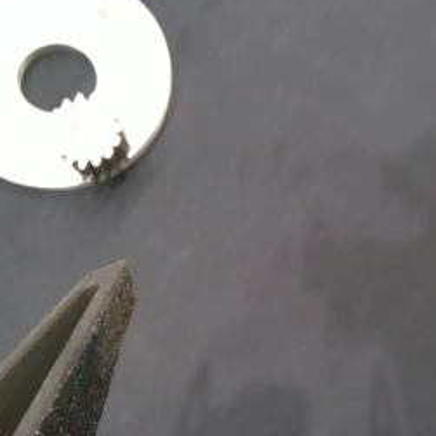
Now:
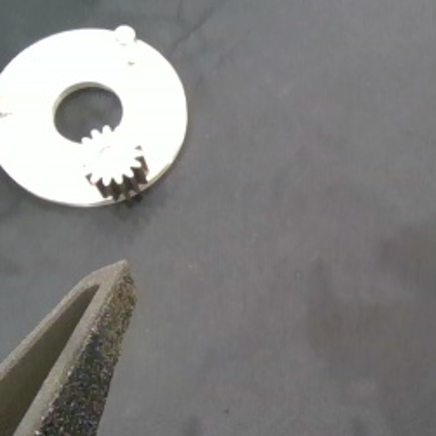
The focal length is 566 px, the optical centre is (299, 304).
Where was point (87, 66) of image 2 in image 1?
[53, 26]
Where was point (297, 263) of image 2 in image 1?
[303, 242]
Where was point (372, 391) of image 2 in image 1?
[389, 381]
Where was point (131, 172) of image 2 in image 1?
[110, 152]
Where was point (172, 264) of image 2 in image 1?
[165, 250]
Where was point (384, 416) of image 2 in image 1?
[402, 407]
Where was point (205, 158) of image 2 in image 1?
[194, 126]
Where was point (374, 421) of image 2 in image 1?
[391, 413]
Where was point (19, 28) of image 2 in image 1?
out of view
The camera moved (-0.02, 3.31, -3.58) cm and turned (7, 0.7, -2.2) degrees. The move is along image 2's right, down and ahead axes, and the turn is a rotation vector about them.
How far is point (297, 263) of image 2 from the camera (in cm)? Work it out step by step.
Match in image 1: (303, 242)
Lens distortion: small
Without the rotation = (303, 242) rotated by (-7, -0.7, 2.2) degrees = (297, 311)
Disparity in y = 311 − 263 = 48 px
Pixels from centre = 311 − 304 = 7 px
Depth = (focal length × move down − pixels from centre × move ahead) ÷ disparity = (566 × 3.31 − 7 × (-3.58)) ÷ 48 = (1873.46 − (-25.06)) ÷ 48 = 1898.52 ÷ 48 = 39.6 cm
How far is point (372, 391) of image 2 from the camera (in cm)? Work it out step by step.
Match in image 1: (389, 381)
Lens distortion: small
Without the rotation = (389, 381) rotated by (-7, -0.7, 2.2) degrees = (380, 456)
Disparity in y = 456 − 391 = 65 px
Pixels from centre = 456 − 304 = 152 px
Depth = (focal length × move down − pixels from centre × move ahead) ÷ disparity = (566 × 3.31 − 152 × (-3.58)) ÷ 65 = (1873.46 − (-544.16)) ÷ 65 = 2417.62 ÷ 65 = 37.2 cm
